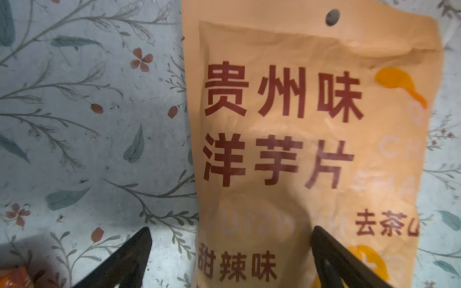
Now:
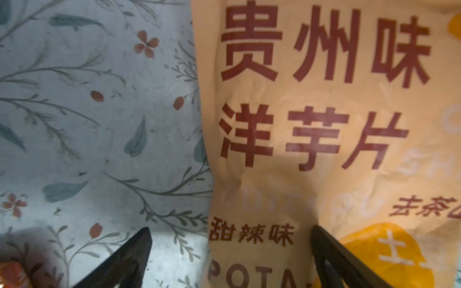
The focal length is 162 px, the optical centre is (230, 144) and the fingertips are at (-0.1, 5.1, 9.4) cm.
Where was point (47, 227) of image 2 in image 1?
[50, 234]
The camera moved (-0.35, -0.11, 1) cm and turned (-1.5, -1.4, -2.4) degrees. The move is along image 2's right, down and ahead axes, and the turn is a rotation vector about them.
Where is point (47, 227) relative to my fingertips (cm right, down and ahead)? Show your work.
Same point in image 1: (50, 234)
Lens distortion: small
Corrected for the turn = (50, 234) rotated by (1.5, 1.4, 2.4) degrees = (58, 219)
Parallax in x = 58 - 47 = 11 px
Pixels from centre = 58 - 230 = -172 px
Depth = (focal length × move right - pixels from centre × move ahead) / parallax = (162 × (-0.35) - (-172) × 1) / 11 = (-56.7 - (-172)) / 11 = 115.3 / 11 = 10.5 cm
Right of the camera ≈ -12.0 cm
Down from the camera ≈ 5.1 cm
From the fingertips = (right, down, depth) - fingertips = (-12.0, 5.1, 10.5) - (-0.1, 5.1, 9.4) = (-11.9, 0.0, 1.1) cm
Would the fingertips close on that exact spot? no
